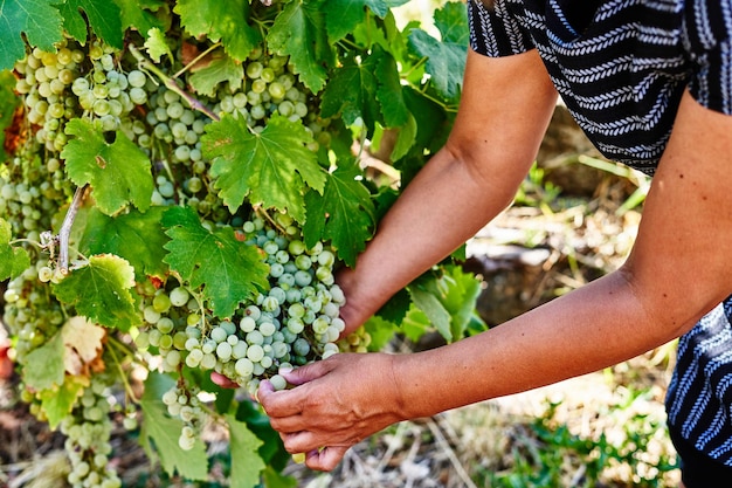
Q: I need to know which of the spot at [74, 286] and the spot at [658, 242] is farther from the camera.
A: The spot at [74, 286].
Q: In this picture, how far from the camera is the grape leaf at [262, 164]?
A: About 100.2 centimetres.
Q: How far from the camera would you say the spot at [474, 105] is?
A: About 103.9 centimetres.
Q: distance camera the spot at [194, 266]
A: About 97.6 centimetres.
